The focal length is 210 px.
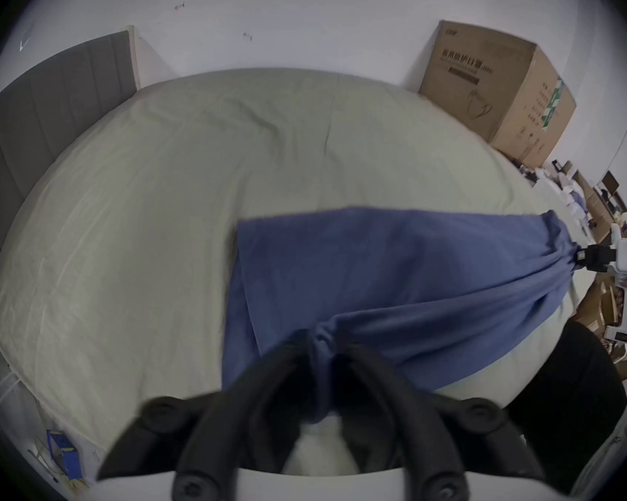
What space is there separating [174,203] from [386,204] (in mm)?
228

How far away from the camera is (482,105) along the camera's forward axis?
1.629 feet

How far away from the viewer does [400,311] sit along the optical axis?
14.5cm

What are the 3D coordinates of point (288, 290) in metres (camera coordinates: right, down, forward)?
(-0.018, 0.029, 0.148)

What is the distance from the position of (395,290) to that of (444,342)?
6.7 cm

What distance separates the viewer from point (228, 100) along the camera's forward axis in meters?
0.369

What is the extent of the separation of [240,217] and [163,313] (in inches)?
4.17

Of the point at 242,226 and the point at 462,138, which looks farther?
the point at 462,138

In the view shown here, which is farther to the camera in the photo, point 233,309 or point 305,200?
point 305,200

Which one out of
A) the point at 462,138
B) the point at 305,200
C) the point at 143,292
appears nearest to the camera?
the point at 143,292

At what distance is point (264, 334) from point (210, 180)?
17.7cm

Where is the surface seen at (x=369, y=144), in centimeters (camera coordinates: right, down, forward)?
(8.9, -16.9, 29.7)

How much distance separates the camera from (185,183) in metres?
0.203

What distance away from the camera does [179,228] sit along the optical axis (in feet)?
0.554

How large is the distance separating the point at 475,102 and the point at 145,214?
105.6 cm

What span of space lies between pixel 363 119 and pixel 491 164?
37.5 centimetres

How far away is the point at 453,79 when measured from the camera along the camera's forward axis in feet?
1.925

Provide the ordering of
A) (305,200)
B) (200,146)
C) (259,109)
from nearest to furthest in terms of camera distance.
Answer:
(305,200)
(200,146)
(259,109)

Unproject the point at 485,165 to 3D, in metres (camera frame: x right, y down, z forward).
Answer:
(0.421, -0.205, 0.370)

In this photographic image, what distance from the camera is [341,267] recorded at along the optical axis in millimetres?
162

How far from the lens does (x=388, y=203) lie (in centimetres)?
21.8

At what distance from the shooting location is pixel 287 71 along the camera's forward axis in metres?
0.645

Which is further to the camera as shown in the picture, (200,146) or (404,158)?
(404,158)
